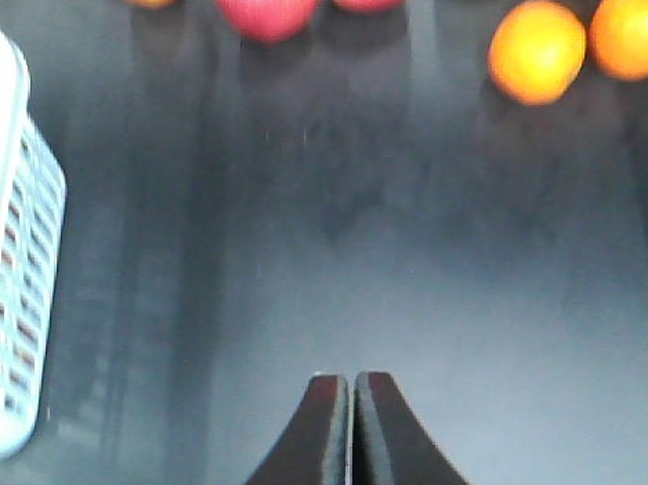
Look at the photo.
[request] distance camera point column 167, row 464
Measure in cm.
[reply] About 47.3 cm
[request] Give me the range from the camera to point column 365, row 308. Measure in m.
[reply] About 0.515 m
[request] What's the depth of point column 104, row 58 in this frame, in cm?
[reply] About 62.3 cm
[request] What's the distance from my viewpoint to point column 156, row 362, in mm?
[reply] About 503 mm
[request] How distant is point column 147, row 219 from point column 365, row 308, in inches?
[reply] About 7.4 in
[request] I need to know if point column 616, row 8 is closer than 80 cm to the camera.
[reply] Yes
